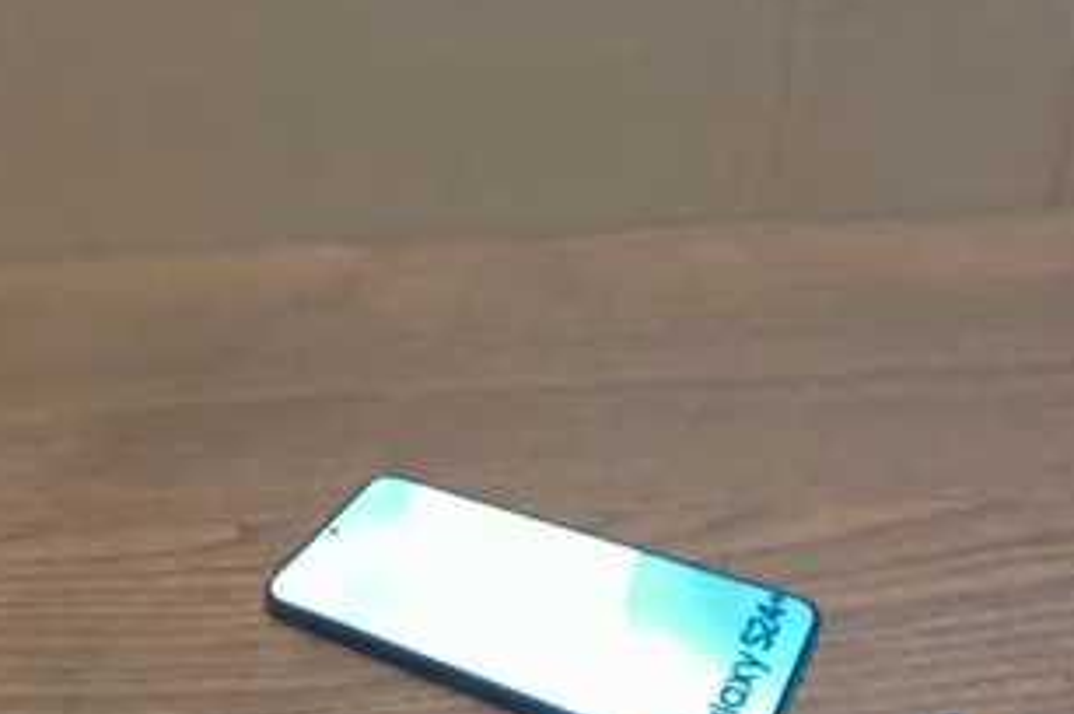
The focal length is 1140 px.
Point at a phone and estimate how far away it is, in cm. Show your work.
Pixel: (599, 635)
Edges: (326, 524), (785, 704)
Size in the image = sqrt((785 - 326)^2 + (704 - 524)^2) = 493 px
Real size: about 15.6 cm
Distance = focal length * real size / size in the image = 1140 * 15.6 / 493 = 36.1 cm
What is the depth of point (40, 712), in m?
0.338
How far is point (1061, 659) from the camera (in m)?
0.323
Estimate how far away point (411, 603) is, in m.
0.353
